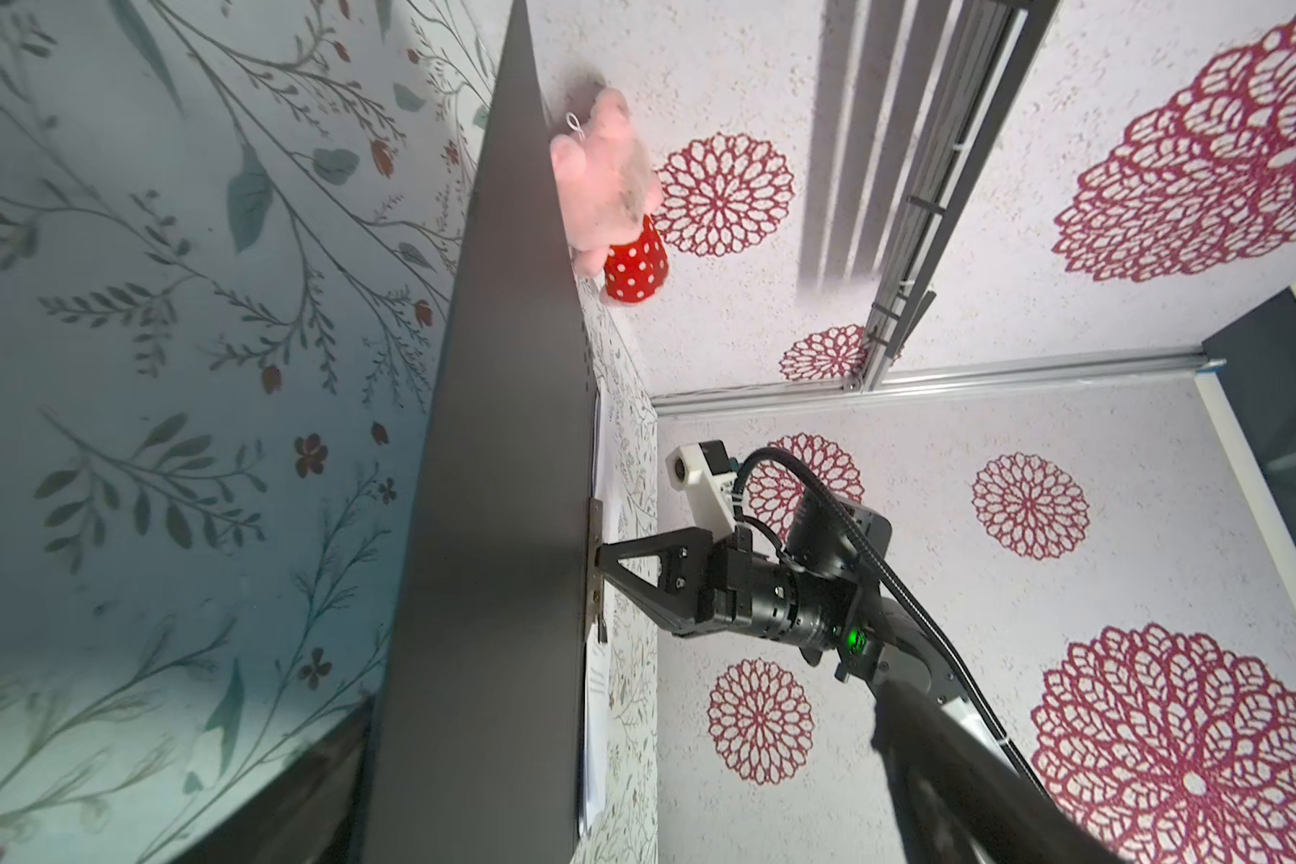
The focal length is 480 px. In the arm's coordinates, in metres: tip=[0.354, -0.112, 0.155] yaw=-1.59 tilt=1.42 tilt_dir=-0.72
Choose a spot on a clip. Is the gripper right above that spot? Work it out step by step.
Clip: pixel (594, 571)
Spot straight below the gripper: (93, 695)
Error right in the picture ~ 0.233 m
Error up in the picture ~ 0.056 m
Picture right, in the arm's axes = (cos(yaw), sin(yaw)) = (cos(-1.59), sin(-1.59)) = (-0.019, -1.000)
Picture up, in the arm's axes = (-sin(yaw), cos(yaw)) = (1.000, -0.019)
Move = error right * picture right + error up * picture up = 0.233 * (-0.019, -1.000) + 0.056 * (1.000, -0.019) = (0.052, -0.234) m
Goal = tip + move = (0.354, -0.112) + (0.052, -0.234) = (0.406, -0.346) m
Length of the move = sqrt(0.052**2 + (-0.234)**2) = 0.240 m
Lined up (within 0.02 m)? 0.240 >= 0.02, so no
